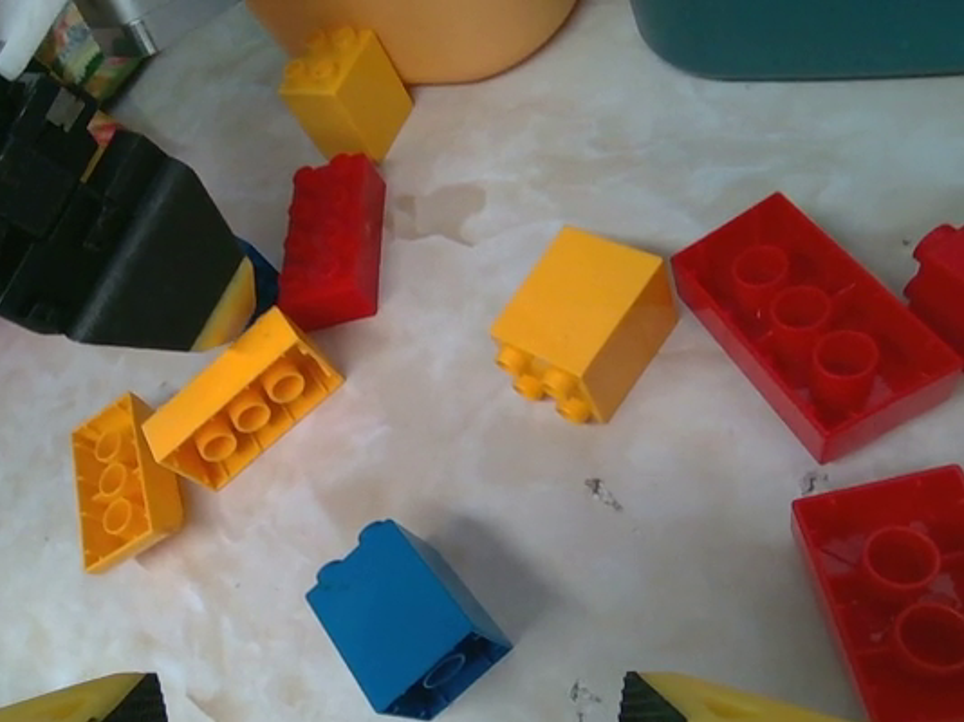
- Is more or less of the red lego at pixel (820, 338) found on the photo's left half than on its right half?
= less
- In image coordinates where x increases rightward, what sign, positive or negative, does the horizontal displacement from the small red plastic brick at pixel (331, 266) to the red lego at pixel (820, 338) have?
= positive
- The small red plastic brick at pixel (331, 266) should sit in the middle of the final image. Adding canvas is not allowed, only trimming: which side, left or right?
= right
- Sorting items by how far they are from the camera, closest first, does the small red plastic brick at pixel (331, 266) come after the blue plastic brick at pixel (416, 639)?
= yes
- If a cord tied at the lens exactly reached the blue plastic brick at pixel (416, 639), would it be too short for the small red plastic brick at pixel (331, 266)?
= yes
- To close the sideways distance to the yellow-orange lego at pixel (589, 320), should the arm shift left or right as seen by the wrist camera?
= right
